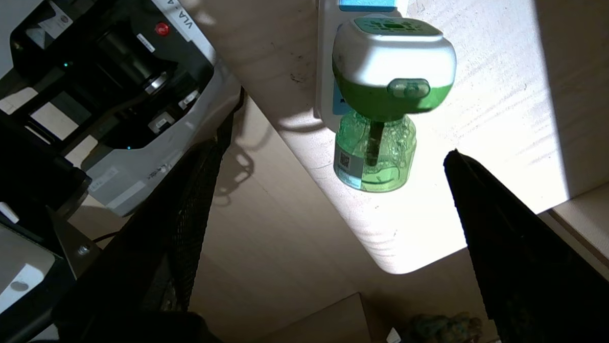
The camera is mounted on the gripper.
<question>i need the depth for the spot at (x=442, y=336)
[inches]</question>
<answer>73.0 inches</answer>
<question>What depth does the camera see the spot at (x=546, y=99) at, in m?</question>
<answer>0.254 metres</answer>
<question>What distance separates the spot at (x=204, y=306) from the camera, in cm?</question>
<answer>179.4 centimetres</answer>
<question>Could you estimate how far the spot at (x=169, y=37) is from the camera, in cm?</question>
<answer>74.5 centimetres</answer>
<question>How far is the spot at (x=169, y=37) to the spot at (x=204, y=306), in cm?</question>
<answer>150.0 centimetres</answer>
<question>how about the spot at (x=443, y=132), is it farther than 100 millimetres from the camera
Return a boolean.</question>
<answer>true</answer>
